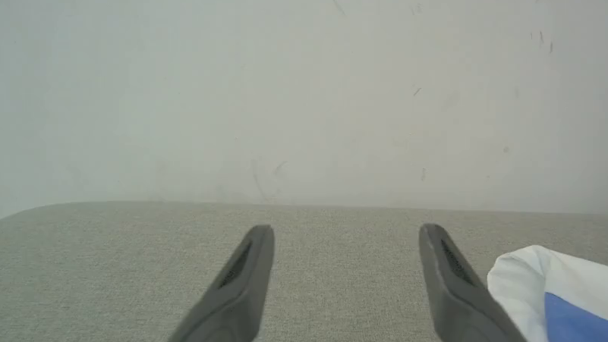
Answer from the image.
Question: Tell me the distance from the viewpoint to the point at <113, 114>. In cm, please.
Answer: 58.9 centimetres

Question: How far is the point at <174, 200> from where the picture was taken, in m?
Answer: 0.645 metres

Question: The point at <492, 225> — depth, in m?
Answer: 0.382 metres

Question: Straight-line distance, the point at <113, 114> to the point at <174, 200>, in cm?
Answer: 15.7 centimetres

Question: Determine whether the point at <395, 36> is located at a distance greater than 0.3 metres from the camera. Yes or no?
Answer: Yes

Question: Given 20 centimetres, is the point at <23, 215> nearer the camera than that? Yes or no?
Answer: No

